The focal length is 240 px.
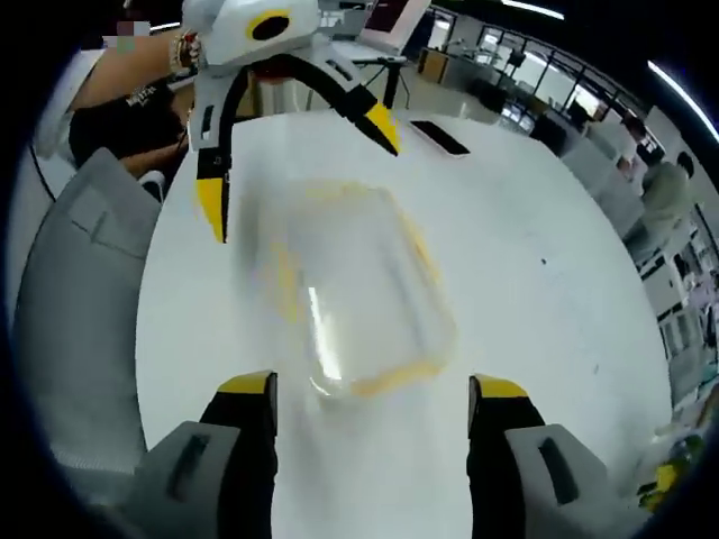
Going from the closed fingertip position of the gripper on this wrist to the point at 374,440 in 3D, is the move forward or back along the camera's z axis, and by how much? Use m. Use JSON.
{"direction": "forward", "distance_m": 0.047}

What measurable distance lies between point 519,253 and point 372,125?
289 mm

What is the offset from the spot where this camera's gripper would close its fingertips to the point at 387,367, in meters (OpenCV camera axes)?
(0.006, 0.033, 0.083)

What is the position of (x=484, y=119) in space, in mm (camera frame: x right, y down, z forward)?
(1736, -2307, 2697)

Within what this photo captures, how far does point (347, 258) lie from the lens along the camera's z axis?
0.264 m

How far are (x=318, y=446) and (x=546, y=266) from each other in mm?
403

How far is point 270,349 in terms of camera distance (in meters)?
0.202

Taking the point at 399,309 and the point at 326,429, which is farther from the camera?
the point at 399,309

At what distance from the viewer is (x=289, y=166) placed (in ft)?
1.104

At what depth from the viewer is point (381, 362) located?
21.3cm

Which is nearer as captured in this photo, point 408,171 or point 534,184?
point 408,171

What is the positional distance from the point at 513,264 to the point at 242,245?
1.200 ft

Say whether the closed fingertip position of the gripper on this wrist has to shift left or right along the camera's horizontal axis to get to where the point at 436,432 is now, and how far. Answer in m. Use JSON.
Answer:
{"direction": "right", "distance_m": 0.053}

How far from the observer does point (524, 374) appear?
8.64 inches

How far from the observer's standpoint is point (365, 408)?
0.620 feet

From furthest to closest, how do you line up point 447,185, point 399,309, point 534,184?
point 534,184 > point 447,185 > point 399,309

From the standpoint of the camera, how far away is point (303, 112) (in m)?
0.454

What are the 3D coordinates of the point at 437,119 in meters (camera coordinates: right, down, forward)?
(0.187, -0.419, 0.528)

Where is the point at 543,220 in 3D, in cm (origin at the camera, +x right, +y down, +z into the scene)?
(35.3, -10.8, 37.8)

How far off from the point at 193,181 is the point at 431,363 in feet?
1.464

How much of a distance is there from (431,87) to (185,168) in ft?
13.184

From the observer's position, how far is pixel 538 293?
0.282 meters

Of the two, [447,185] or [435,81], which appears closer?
[447,185]

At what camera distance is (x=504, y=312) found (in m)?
0.258

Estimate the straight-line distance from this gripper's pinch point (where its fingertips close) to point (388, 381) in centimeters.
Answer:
8.9

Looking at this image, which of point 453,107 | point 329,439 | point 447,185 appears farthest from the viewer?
point 453,107

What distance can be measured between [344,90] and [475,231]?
0.859ft
